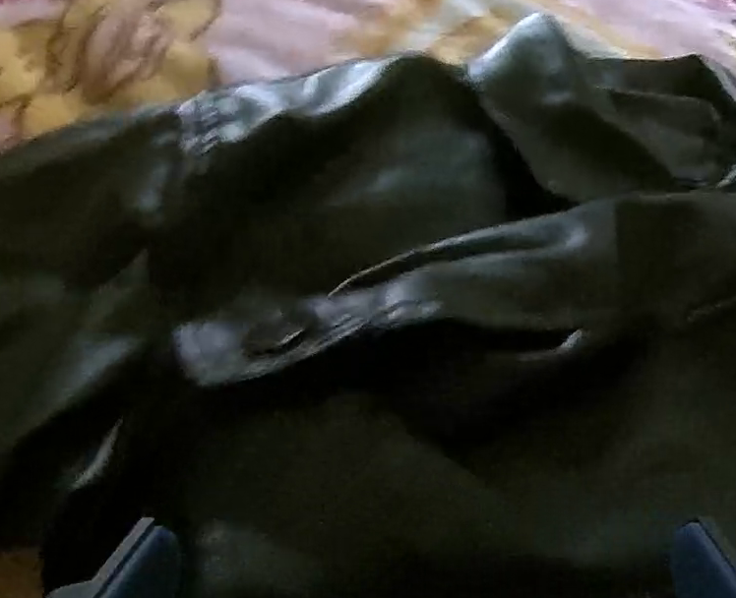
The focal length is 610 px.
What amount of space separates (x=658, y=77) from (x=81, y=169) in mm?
318

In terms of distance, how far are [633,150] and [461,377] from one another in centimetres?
16.0

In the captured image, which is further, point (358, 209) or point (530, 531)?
point (358, 209)

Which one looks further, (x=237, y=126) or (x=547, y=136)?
(x=547, y=136)

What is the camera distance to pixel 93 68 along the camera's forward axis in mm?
295

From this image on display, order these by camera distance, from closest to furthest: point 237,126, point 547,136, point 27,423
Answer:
point 27,423 → point 237,126 → point 547,136

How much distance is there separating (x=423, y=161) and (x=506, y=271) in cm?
8.7

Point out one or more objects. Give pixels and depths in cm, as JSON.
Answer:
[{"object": "black leather jacket", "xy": [521, 344], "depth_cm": 15.7}]

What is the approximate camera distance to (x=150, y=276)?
0.589 feet

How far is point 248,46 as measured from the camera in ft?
1.047

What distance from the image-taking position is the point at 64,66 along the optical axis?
30.5 centimetres

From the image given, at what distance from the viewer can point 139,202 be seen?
193mm

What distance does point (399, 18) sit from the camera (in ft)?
1.174

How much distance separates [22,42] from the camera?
12.81 inches

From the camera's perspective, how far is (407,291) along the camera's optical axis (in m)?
0.157

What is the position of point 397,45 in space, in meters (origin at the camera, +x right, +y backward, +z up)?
(0.015, -0.333, 0.148)

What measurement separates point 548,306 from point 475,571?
0.256 ft

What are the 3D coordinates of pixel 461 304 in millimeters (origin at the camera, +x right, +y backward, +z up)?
(24, -156, -1)
